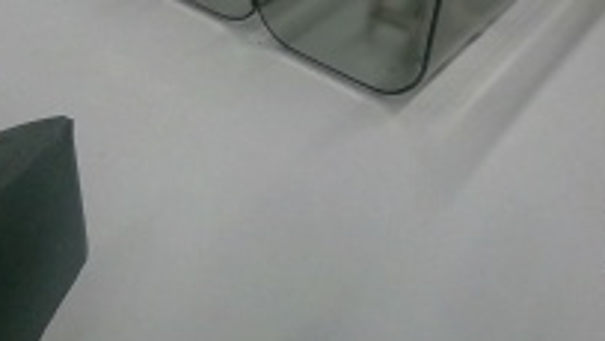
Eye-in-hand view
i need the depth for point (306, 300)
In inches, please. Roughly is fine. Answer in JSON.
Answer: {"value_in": 6}
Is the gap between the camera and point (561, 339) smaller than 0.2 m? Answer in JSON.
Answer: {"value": true}
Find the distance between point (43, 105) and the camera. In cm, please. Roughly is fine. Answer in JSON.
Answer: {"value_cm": 19}
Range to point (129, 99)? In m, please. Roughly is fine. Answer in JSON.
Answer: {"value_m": 0.19}
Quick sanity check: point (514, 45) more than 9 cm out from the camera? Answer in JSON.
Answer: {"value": true}
